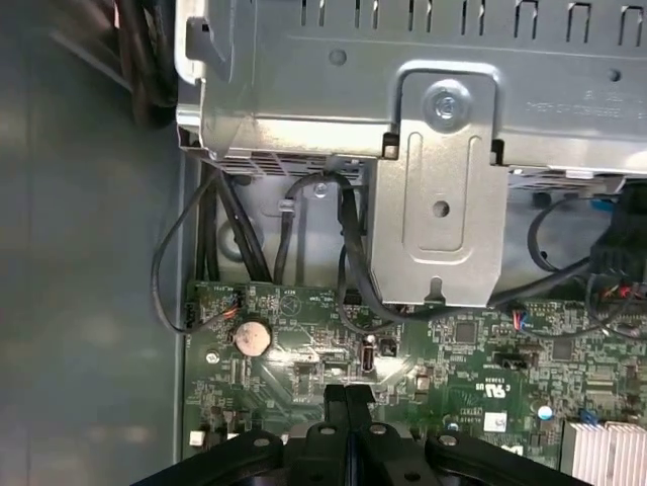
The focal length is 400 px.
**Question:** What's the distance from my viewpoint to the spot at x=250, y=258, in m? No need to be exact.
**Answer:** 0.24 m

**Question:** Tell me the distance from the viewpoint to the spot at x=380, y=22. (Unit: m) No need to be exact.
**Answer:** 0.14 m

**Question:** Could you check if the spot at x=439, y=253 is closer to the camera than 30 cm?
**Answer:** yes

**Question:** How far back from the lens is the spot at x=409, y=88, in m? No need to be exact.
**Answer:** 0.14 m

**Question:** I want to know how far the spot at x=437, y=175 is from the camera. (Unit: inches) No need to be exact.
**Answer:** 6 in

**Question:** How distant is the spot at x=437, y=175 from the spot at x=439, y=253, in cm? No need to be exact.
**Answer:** 3 cm

